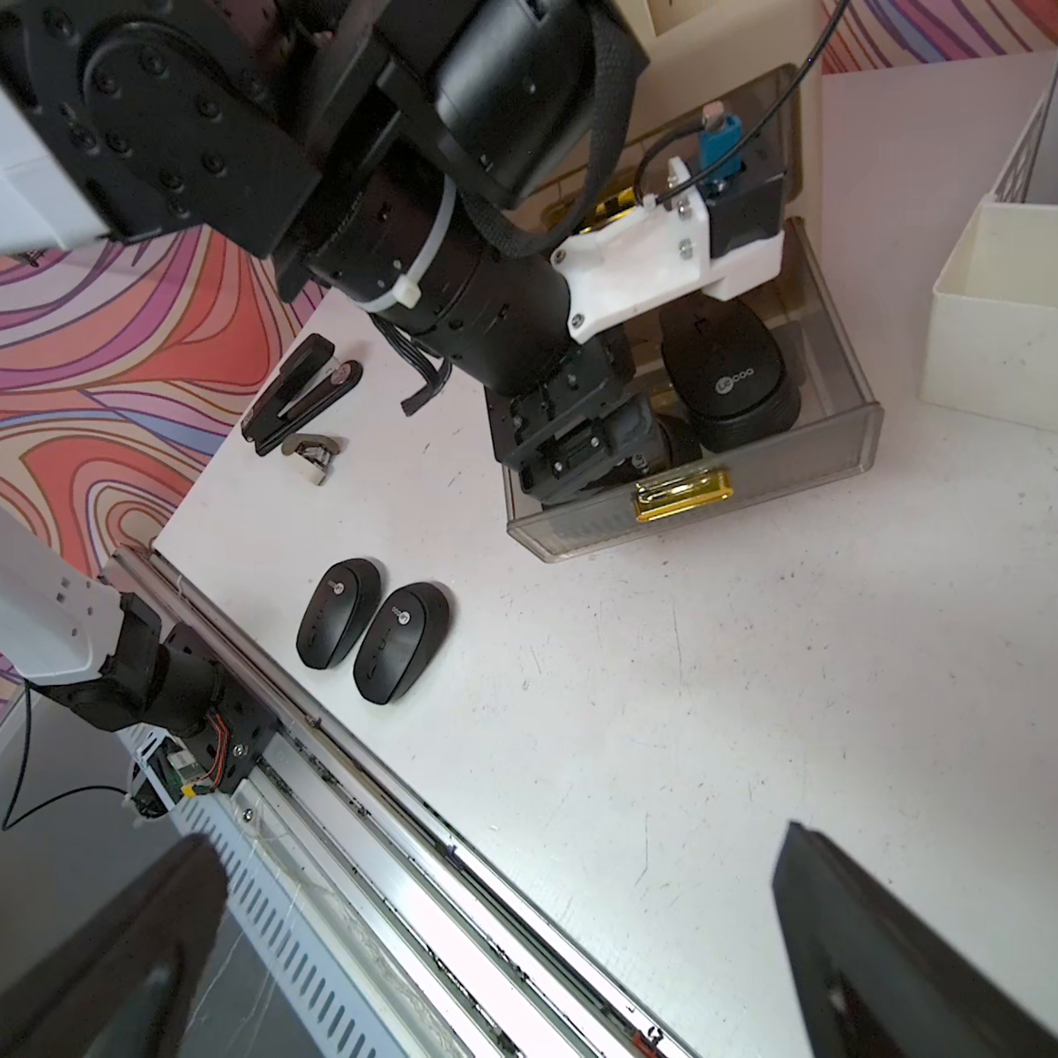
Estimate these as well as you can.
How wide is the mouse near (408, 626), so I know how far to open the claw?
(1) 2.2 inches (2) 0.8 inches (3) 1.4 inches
1
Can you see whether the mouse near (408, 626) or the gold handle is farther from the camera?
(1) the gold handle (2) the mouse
2
